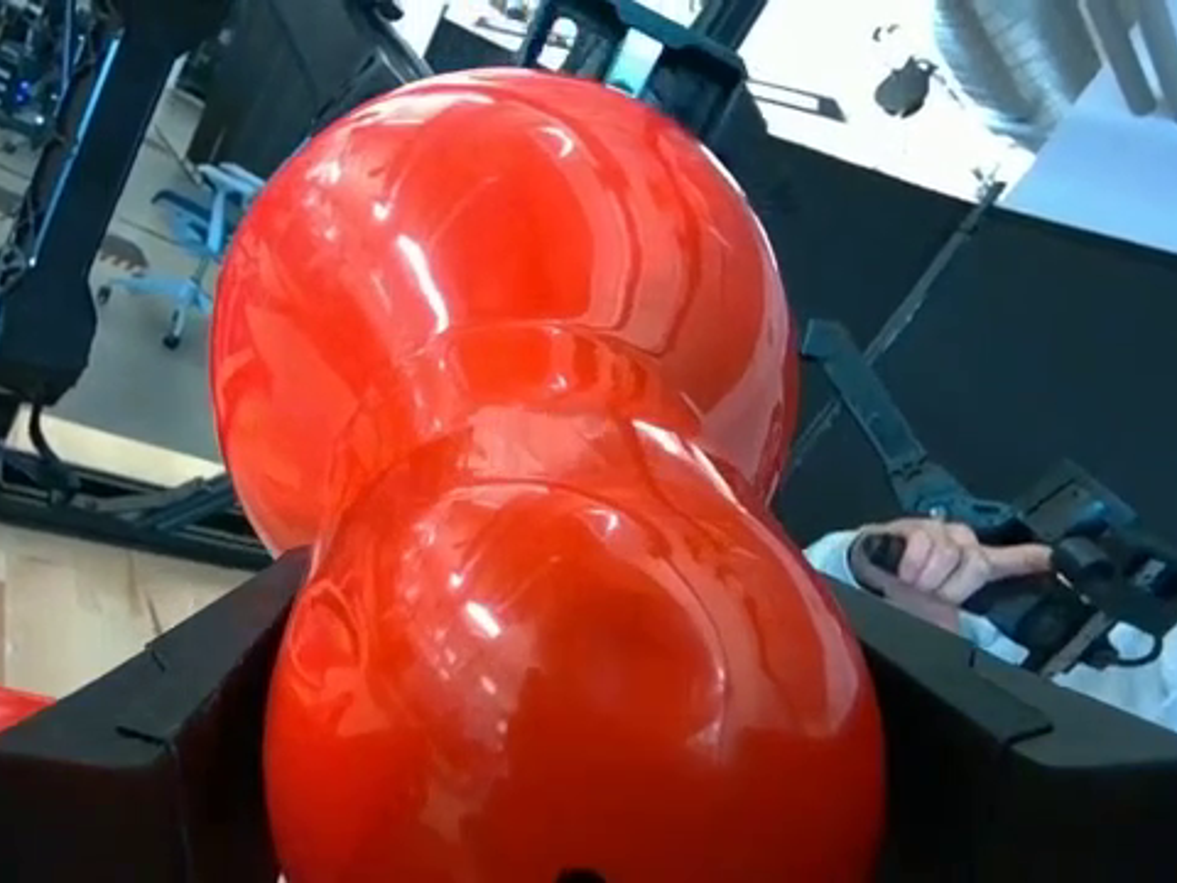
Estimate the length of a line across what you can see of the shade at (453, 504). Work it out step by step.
True size ≈ 7.8 cm
Opposite edges: (259, 531), (784, 460)
Size in the image = √((784 − 259)² + (531 − 460)²) = 530 px
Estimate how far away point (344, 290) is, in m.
0.108
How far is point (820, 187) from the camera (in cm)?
221.7
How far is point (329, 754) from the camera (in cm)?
6.5
